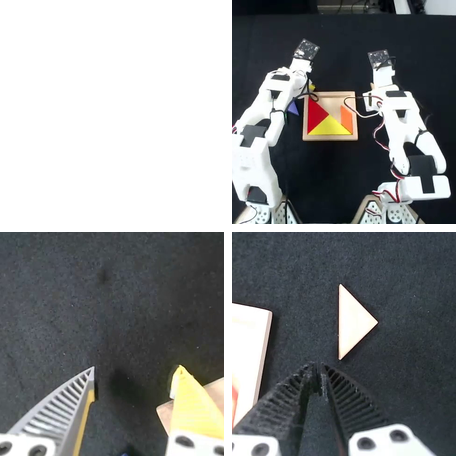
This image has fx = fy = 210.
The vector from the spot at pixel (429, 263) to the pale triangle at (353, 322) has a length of 7 centimeters.
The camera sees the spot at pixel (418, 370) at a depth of 15 centimeters.
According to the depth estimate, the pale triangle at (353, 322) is 14 centimeters from the camera.
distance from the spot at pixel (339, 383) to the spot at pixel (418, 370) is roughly 7 centimeters
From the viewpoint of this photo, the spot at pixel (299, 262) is 14 centimeters away.
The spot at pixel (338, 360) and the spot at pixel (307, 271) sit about 6 centimeters from each other.
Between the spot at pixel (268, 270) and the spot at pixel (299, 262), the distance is 2 centimeters.
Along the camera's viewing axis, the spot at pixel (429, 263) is 15 centimeters out.
